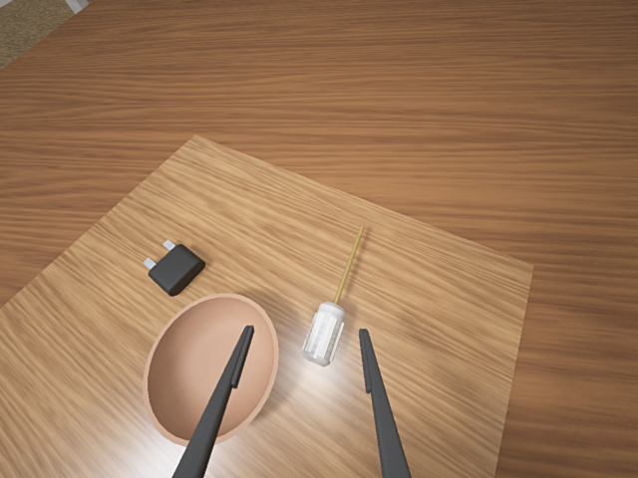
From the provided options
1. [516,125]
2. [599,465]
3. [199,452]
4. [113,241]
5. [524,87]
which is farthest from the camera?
[524,87]

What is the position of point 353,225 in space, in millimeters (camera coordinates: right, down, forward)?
(33, -13, 229)

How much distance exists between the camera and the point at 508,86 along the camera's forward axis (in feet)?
1.03

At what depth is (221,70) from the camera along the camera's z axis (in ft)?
1.28

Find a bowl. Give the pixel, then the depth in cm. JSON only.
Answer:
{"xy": [201, 362], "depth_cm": 17.8}

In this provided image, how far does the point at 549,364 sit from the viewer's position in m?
0.17

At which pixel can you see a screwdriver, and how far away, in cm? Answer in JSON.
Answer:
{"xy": [328, 323], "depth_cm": 16.8}

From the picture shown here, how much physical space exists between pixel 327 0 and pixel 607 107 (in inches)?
19.89

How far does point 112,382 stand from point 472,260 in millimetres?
298

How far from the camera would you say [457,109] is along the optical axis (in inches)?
11.84

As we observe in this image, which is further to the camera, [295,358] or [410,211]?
[410,211]

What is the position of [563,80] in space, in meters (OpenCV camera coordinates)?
(0.316, -0.205, 0.311)

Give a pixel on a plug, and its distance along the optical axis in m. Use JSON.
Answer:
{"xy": [174, 269], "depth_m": 0.205}

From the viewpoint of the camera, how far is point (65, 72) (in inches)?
16.92

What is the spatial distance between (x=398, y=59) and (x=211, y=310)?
425 millimetres

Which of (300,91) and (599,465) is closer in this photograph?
(599,465)

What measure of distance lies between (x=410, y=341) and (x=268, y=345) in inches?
4.07

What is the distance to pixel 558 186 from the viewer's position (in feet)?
0.77

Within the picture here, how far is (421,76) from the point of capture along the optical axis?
1.115 feet

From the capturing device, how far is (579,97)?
0.29 meters
